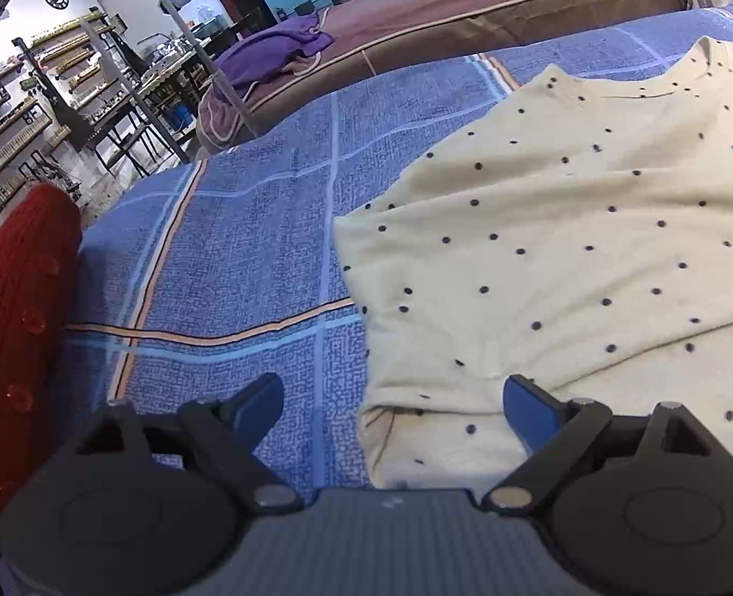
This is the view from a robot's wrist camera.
Of the spot at (216, 222) and the spot at (189, 89), which one is farther from the camera?
[a] the spot at (189, 89)
[b] the spot at (216, 222)
[a] the spot at (189, 89)
How far from the camera would you say the spot at (584, 362) is?
[a] 24.9cm
[b] 13.9cm
[b] 13.9cm
How far would I have to move to get from the spot at (189, 89) to the spot at (702, 154) in a straight line?
[a] 218.1cm
[b] 525.0cm
[c] 338.4cm
[c] 338.4cm
What margin of depth does the spot at (499, 6) have over the spot at (50, 250)?
[a] 37.4cm
[b] 58.9cm
[a] 37.4cm
How far does the camera sit from the spot at (497, 444)?
[a] 14.0cm
[b] 29.6cm
[a] 14.0cm
